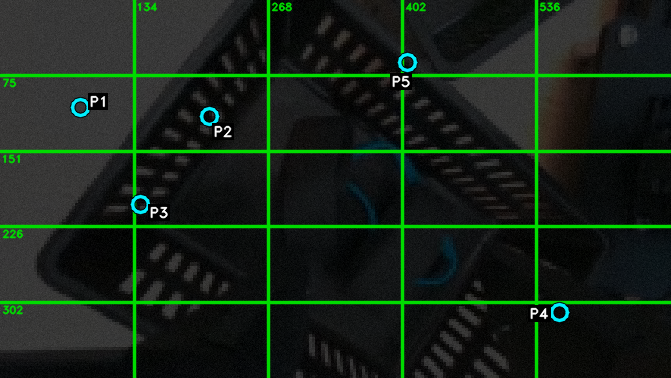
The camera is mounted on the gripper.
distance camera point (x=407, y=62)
5.1 inches
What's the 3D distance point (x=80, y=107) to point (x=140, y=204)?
2.0 inches
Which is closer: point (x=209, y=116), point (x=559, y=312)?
Point (x=559, y=312)
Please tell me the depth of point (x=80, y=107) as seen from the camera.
6.3 inches
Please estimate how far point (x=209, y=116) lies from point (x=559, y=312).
4.8 inches
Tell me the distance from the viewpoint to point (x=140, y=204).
5.6 inches
